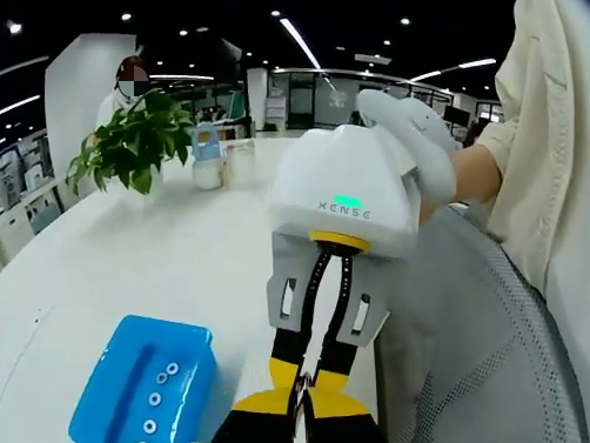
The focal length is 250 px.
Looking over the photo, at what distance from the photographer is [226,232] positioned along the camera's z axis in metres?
0.494

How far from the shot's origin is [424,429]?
0.532 feet

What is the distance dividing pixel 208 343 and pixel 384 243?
0.198m

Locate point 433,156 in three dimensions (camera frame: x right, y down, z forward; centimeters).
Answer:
(5.3, -2.7, 8.4)

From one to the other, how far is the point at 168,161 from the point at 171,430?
128.6cm

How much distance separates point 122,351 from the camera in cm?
19.9

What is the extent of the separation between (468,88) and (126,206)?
6.596 meters

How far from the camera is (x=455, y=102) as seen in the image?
455.0 cm

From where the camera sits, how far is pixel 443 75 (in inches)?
164.63

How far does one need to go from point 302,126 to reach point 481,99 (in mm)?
4514

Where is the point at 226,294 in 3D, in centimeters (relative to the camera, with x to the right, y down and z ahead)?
(-9.9, 10.2, 33.4)

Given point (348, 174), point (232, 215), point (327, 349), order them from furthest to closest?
1. point (232, 215)
2. point (327, 349)
3. point (348, 174)

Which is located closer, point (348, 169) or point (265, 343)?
point (348, 169)

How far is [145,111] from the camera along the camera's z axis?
0.532 metres

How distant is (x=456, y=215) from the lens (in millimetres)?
252

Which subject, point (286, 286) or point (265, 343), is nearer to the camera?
point (286, 286)

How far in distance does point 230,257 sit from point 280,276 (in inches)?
11.17

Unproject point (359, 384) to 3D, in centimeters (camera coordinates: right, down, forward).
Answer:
(6.7, 16.6, 20.9)

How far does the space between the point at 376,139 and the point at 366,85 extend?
19.272 ft

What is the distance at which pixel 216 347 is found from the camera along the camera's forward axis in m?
0.254

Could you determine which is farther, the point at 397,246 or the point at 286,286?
the point at 286,286

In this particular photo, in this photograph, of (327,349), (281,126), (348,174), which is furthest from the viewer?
(281,126)

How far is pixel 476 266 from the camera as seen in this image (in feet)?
0.680
